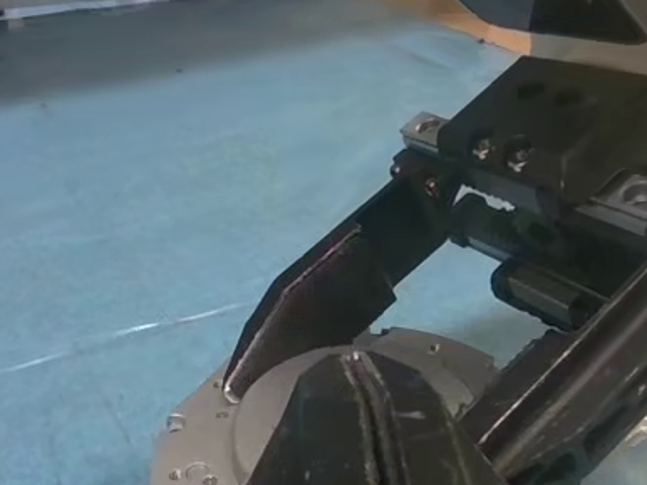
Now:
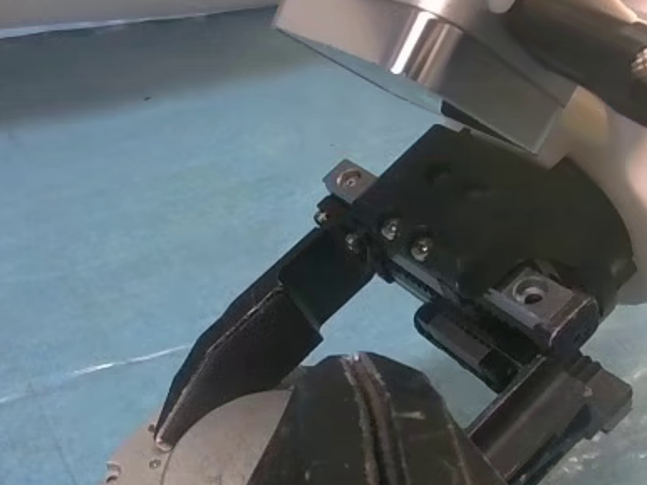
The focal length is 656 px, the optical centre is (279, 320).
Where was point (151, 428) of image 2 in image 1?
[217, 379]
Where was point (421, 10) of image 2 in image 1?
out of view
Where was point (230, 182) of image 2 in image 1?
[269, 149]
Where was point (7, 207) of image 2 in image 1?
[43, 173]
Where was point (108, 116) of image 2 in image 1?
[140, 88]
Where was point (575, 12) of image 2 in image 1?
moved
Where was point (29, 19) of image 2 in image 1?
out of view
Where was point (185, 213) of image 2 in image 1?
[225, 179]
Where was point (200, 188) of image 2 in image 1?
[239, 155]
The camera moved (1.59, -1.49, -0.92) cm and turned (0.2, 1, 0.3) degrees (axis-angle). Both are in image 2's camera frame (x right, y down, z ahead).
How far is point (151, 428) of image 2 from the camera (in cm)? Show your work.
In image 1: (217, 379)
Lens distortion: small
With the camera's turn undone = (217, 379) rotated by (-0.2, -1, -0.3) degrees = (206, 382)
Shift in x = 206 - 151 = 55 px
Pixels from centre = 206 - 279 = -73 px
Depth = (focal length * move right - pixels from centre * move ahead) / shift = (656 * 1.59 - (-73) * (-0.92)) / 55 = (1043.04 - 67.16) / 55 = 975.88 / 55 = 17.7 cm
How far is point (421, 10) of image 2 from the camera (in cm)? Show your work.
In image 1: out of view, so can't triangulate
Estimated depth ~ 9.2 cm
